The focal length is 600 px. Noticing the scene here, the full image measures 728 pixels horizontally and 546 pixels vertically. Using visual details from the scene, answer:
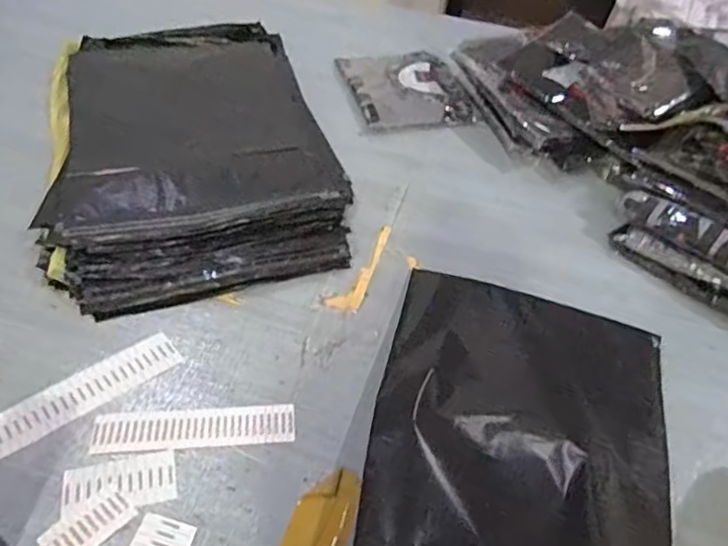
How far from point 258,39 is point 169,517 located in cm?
79.9

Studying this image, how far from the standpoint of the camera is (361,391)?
0.572m

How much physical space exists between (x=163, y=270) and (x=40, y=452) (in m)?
0.207

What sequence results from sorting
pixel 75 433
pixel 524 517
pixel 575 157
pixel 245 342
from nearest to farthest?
pixel 524 517 → pixel 75 433 → pixel 245 342 → pixel 575 157

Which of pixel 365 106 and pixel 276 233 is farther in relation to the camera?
pixel 365 106

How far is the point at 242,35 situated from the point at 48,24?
887 millimetres

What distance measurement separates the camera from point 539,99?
851 mm

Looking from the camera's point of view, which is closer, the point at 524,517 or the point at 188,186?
the point at 524,517

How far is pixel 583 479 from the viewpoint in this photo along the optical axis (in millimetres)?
441

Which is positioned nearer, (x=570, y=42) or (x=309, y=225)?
(x=309, y=225)

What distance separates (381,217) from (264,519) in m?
0.400

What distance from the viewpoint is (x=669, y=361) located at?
0.628m

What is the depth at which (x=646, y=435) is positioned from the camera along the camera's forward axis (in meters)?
0.521

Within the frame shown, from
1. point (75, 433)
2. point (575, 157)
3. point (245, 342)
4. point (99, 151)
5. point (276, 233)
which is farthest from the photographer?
point (575, 157)

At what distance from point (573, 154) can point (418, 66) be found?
32.4 centimetres

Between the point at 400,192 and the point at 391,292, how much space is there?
0.180m

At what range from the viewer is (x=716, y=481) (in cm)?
53.5

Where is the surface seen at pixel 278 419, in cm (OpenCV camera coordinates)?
(-7.7, 13.2, 54.3)

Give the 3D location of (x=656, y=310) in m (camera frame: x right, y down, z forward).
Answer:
(0.331, 0.042, 0.680)

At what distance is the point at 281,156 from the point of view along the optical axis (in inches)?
29.96

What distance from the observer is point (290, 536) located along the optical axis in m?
0.472

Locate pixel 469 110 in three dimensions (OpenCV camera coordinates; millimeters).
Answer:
(165, -255, 942)

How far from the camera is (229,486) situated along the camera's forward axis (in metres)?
0.495
